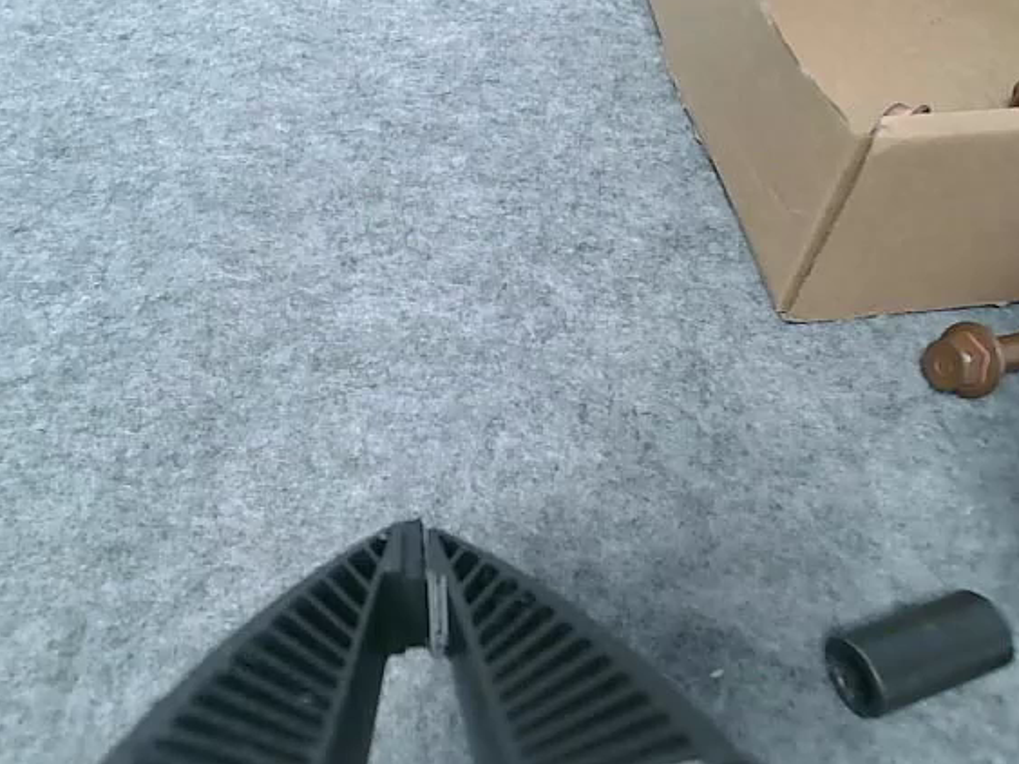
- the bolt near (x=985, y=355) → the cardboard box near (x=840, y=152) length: 3 in
